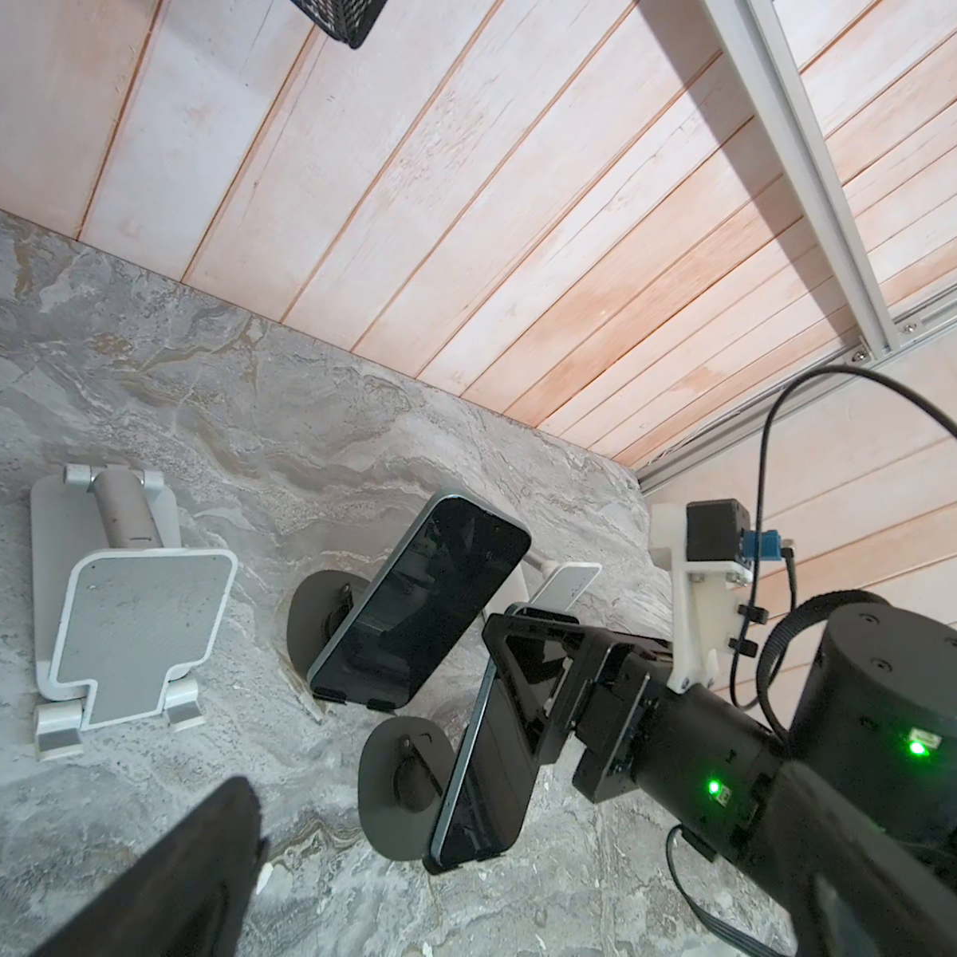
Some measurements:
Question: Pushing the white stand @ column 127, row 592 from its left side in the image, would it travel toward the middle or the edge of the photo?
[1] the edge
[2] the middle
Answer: [2] the middle

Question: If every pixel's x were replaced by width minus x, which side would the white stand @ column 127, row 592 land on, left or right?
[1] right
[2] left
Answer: [1] right

